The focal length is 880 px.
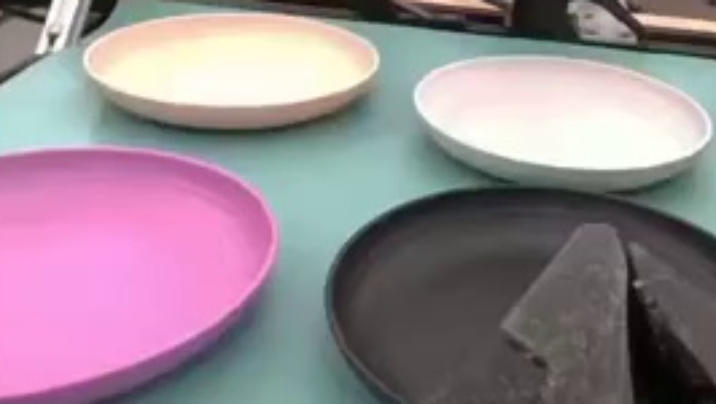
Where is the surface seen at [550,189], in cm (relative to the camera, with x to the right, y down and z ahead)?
(10.3, -0.6, 45.6)

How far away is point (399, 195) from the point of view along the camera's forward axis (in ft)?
1.64

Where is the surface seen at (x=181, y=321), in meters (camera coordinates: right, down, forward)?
(-0.070, 0.048, 0.389)

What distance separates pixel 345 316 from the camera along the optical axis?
37.6 cm

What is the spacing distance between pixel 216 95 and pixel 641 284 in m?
0.56

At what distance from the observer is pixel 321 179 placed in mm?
515

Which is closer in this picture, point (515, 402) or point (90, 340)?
point (515, 402)

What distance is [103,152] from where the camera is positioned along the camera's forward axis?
0.49 meters

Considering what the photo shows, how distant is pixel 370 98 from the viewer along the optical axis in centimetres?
62.6

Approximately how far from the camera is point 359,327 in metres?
0.38

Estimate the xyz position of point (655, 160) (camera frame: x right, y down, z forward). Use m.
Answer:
(0.188, -0.025, 0.529)

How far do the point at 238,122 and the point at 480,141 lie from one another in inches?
5.94

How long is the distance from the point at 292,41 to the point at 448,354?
38.3cm

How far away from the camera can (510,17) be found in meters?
0.75

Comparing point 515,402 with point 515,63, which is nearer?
point 515,402

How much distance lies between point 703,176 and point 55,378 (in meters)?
0.38

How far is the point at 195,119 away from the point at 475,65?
0.668ft

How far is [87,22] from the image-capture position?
0.77m

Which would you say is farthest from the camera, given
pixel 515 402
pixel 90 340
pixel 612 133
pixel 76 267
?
pixel 612 133

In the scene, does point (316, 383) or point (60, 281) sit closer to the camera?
point (316, 383)

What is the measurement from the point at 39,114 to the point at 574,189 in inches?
13.34

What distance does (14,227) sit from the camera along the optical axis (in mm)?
456

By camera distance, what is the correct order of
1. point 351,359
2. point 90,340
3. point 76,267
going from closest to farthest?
point 351,359
point 90,340
point 76,267
